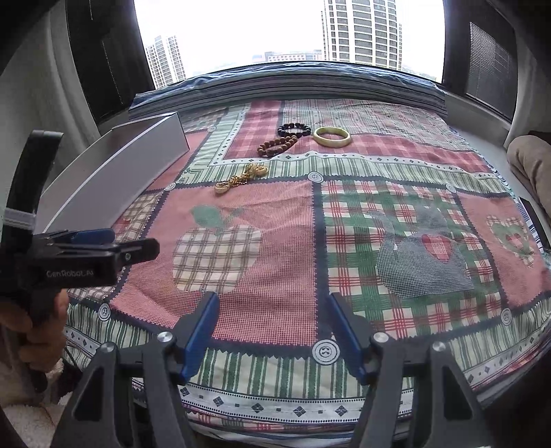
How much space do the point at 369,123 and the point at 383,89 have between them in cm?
22.7

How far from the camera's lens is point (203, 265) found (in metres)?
0.228

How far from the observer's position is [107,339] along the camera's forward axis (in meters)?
0.166

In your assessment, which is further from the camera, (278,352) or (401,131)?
(401,131)

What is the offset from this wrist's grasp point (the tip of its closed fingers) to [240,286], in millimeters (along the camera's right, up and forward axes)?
(-33, -11, 74)

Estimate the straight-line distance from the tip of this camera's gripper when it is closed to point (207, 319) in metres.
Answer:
0.047

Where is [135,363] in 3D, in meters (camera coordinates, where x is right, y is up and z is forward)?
(-0.054, -0.049, 0.059)

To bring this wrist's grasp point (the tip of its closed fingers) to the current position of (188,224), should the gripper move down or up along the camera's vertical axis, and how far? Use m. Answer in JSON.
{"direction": "up", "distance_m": 0.056}

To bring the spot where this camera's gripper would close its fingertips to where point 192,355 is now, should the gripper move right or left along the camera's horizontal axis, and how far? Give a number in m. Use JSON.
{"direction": "left", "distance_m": 0.033}

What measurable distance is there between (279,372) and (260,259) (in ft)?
0.379

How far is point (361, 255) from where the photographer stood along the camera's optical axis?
0.211 meters

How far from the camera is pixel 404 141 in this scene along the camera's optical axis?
1.173 ft

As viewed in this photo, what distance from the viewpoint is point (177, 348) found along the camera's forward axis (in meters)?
0.069

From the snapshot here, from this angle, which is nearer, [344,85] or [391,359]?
[391,359]

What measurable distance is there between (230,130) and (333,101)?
32.8 centimetres

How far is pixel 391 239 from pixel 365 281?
64mm

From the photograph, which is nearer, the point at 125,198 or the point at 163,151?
the point at 125,198

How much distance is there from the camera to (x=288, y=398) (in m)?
0.131

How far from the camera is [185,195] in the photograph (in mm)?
314

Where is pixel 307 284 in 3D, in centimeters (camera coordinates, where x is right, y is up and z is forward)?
(3.4, -4.5, 20.1)

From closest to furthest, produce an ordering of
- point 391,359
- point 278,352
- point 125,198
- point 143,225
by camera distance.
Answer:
point 391,359 < point 278,352 < point 143,225 < point 125,198

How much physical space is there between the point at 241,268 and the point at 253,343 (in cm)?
8.0

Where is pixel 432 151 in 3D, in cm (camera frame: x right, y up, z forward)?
(34.8, 18.8, 33.3)

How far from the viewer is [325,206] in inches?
10.33

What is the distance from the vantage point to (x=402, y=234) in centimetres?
21.8

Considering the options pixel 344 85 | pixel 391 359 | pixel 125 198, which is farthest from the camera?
pixel 344 85

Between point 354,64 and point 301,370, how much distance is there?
85.3 centimetres
